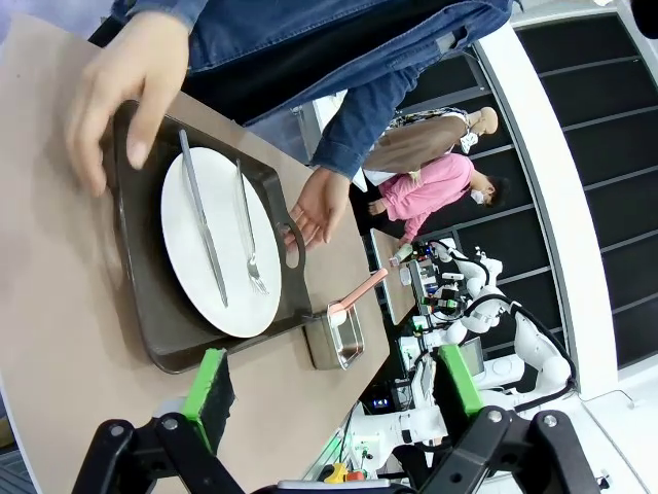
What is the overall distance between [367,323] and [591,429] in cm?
361.9

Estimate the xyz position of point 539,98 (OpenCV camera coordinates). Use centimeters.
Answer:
(273.5, -199.7, 402.3)

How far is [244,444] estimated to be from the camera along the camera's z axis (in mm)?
409

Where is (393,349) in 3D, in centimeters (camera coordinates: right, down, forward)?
(38.4, 57.0, 213.3)

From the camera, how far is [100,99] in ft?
0.800

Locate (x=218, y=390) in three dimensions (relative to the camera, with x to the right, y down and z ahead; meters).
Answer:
(-0.038, 0.048, 0.121)

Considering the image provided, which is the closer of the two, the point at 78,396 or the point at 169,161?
the point at 78,396

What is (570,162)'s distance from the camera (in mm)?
3892

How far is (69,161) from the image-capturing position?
281 millimetres

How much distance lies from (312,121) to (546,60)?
14.642ft

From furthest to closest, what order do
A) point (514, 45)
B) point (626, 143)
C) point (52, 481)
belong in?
point (514, 45) > point (626, 143) > point (52, 481)

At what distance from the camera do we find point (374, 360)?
3.451 ft

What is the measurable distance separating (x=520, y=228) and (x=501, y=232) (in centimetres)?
28.0

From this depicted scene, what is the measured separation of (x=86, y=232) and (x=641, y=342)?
5357mm

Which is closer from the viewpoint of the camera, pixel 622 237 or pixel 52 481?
pixel 52 481

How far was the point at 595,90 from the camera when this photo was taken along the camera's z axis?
3.691 m

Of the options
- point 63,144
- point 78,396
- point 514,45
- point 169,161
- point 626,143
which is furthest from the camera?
point 514,45

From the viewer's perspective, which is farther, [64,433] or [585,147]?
[585,147]

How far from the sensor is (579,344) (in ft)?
12.478

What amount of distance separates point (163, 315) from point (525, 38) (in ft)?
18.243

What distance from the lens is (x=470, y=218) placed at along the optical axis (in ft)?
16.082

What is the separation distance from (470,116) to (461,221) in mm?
2990

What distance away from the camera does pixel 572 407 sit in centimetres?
359.6
